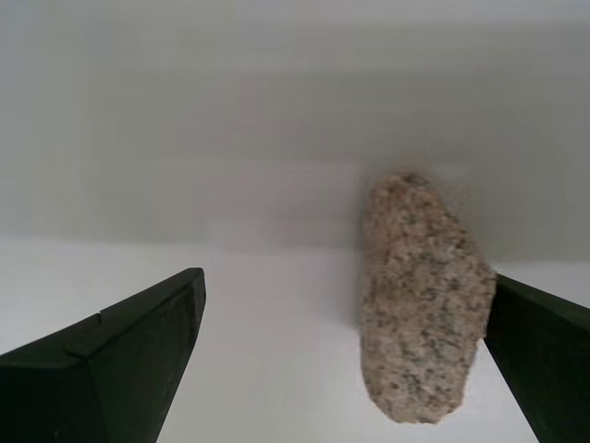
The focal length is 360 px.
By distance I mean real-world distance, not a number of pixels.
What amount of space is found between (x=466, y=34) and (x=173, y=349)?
0.392ft

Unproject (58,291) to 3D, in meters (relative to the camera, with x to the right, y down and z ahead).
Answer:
(-0.086, 0.026, 0.133)

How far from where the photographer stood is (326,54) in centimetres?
11.3

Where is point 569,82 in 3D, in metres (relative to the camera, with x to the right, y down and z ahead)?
(0.081, -0.041, 0.106)

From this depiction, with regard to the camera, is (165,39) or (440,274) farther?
(165,39)

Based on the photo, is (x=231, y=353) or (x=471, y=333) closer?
(x=471, y=333)

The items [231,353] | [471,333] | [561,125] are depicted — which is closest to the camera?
[471,333]

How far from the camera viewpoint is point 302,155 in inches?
4.63

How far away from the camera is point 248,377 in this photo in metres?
0.129

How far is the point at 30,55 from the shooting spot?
124mm

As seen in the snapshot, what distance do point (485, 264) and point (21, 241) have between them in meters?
0.151

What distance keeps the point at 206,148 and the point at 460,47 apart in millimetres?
85

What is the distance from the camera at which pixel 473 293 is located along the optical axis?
0.085 m

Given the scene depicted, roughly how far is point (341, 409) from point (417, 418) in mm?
42

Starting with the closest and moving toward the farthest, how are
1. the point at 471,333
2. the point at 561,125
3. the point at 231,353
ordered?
the point at 471,333 → the point at 561,125 → the point at 231,353

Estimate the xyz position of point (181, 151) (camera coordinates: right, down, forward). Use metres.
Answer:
(-0.038, -0.023, 0.122)

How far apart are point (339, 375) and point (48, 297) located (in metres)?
0.109

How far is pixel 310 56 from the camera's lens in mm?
114

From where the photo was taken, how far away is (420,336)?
3.59 inches

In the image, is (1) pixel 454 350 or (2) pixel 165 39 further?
(2) pixel 165 39

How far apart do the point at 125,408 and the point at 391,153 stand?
0.096m

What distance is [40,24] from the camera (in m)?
0.122

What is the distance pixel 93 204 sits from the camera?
0.128 meters
